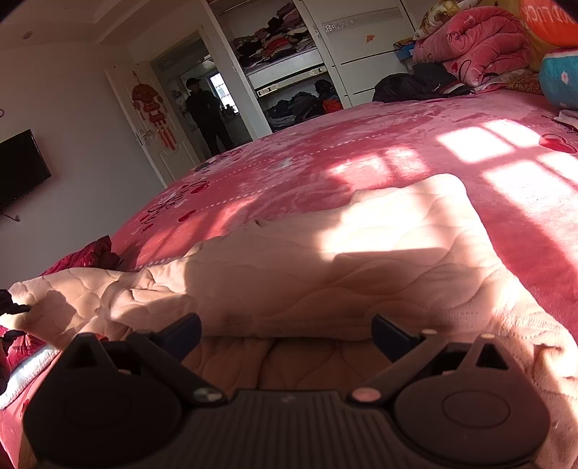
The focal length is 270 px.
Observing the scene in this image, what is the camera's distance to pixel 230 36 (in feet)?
6.370

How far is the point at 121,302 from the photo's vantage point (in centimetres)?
24.1

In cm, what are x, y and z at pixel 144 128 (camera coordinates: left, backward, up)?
(143.4, -220.3, 123.4)

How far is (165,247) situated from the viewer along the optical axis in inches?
19.09

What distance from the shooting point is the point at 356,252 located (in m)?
0.187

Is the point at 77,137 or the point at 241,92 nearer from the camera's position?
the point at 77,137

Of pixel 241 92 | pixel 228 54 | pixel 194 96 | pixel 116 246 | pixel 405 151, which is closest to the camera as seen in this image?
pixel 405 151

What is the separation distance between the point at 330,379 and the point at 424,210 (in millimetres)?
155

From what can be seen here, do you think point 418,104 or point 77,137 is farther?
point 77,137

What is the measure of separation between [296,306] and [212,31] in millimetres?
2734

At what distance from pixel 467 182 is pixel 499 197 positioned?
0.189ft

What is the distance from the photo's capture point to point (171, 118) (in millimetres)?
2577

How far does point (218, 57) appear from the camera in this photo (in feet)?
6.995

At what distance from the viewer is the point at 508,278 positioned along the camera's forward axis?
12.4 cm

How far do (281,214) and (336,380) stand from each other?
29.0 centimetres

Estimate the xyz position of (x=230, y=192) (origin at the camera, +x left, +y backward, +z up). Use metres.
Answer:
(0.135, -0.604, 0.139)

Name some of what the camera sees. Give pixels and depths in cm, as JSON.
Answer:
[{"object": "cream garment", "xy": [361, 260], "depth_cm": 17.8}, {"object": "pink plush bedspread", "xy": [361, 144], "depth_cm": 52.3}]

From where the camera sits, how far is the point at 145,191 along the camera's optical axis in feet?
7.283
